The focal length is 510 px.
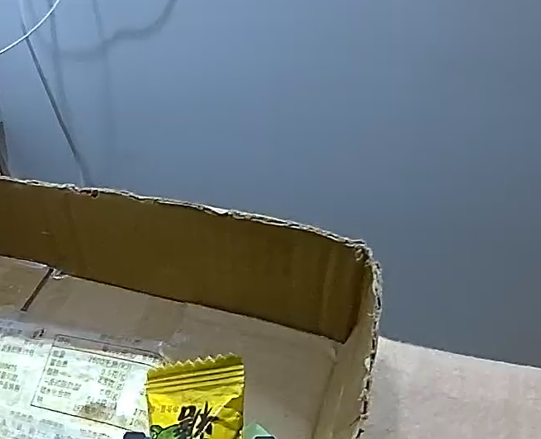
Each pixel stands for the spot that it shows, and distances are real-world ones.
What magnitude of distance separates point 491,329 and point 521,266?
0.457 feet

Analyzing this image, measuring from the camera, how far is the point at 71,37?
1.974 ft

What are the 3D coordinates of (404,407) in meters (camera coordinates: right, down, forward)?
(0.064, 0.083, 0.217)

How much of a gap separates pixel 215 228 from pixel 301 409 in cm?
8.7

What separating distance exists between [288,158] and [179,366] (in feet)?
1.788

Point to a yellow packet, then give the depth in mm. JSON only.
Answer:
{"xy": [196, 436], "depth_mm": 109}

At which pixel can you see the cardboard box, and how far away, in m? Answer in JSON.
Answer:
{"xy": [108, 230], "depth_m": 0.240}

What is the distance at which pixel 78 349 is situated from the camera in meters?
0.188

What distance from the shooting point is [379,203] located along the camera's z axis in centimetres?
66.2

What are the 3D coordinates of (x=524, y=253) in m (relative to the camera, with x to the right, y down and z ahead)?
(0.355, 0.032, 0.647)

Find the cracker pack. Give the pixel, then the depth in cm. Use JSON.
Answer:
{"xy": [26, 412], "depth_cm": 16.6}

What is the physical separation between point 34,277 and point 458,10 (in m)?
0.479

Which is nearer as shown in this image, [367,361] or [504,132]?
[367,361]

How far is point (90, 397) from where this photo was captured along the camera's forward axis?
0.174m

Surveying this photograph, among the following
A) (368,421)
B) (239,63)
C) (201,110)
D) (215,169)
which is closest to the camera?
(368,421)

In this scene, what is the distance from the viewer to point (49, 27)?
59.6 centimetres

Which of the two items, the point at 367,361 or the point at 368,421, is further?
the point at 368,421

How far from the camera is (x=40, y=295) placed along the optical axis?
25.5 centimetres

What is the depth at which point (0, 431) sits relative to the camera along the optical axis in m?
0.161

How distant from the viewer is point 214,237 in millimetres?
224
